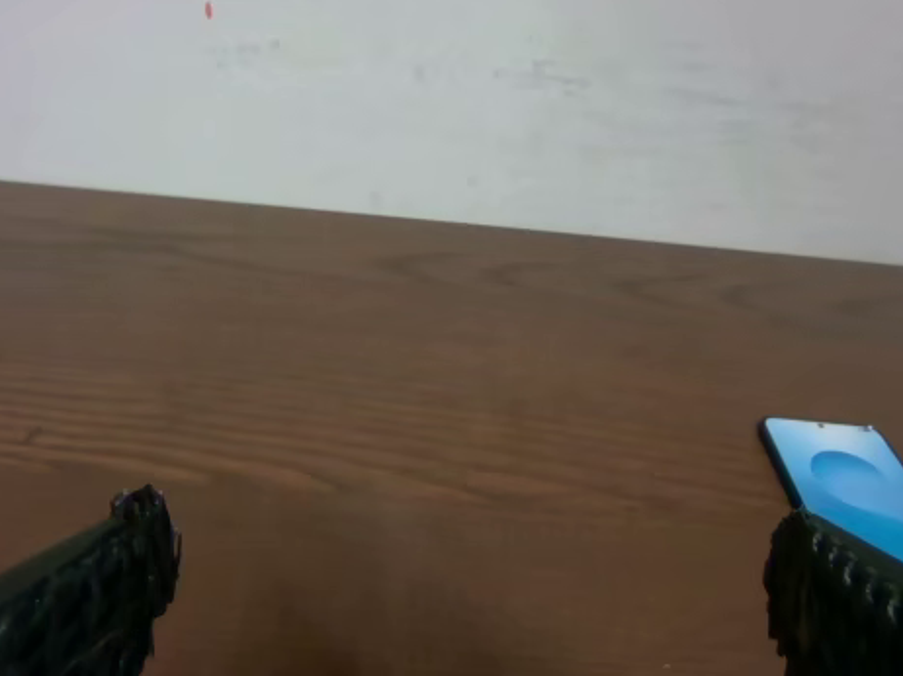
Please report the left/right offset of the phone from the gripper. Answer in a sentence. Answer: With respect to the gripper tips, the lateral displacement of the phone is 8.2 inches to the right.
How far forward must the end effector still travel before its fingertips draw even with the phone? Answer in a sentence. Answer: The remaining forward travel before the fingers are even with the phone is 8.0 inches.
